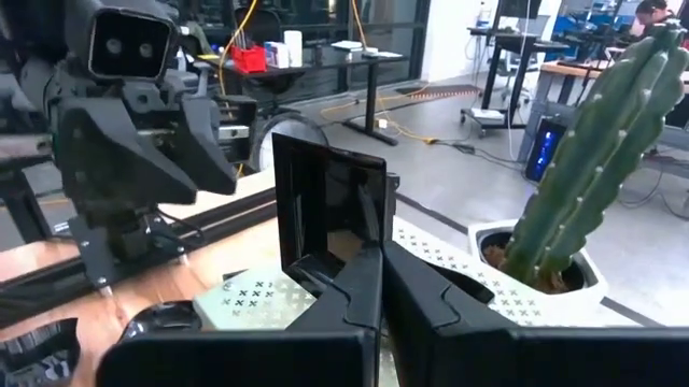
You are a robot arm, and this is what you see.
What's the length of the vector from the small square black plate near [328, 209] to the potted cactus near [595, 151]?
Answer: 0.265 metres.
Verify: the potted cactus near [595, 151] has smaller depth from the camera than the small square black plate near [328, 209]. Return a boolean.
Answer: False
Does pixel [171, 232] fall at a range of less than 0.75 metres from the camera? Return a boolean.
Answer: True
From pixel [353, 270], how far is pixel [502, 19]?
Answer: 3.881 metres.
